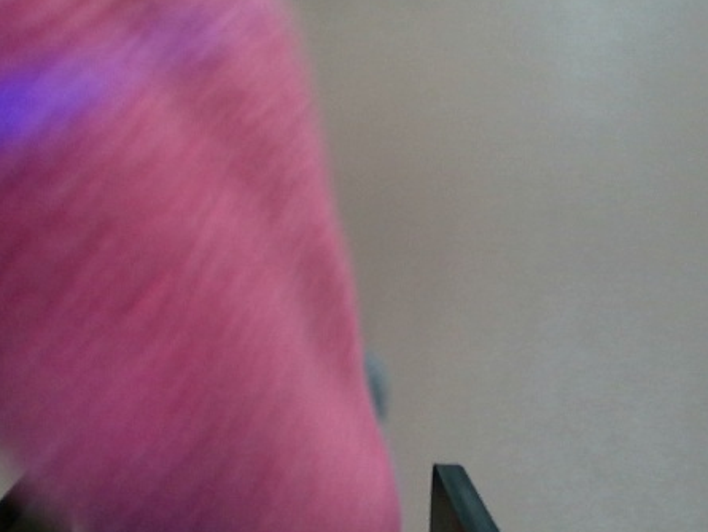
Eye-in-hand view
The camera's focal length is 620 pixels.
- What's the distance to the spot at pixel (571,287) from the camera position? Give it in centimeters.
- The camera is 44.0 cm from the spot at pixel (571,287).
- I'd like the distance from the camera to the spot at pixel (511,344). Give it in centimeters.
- Close to 42.2 cm.
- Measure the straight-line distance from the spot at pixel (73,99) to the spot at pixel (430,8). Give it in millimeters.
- Approximately 601 mm.
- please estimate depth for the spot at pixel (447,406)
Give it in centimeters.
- The camera is 40.4 cm from the spot at pixel (447,406).
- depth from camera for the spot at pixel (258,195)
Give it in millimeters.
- I'd say 123 mm.
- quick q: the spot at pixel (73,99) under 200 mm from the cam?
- yes
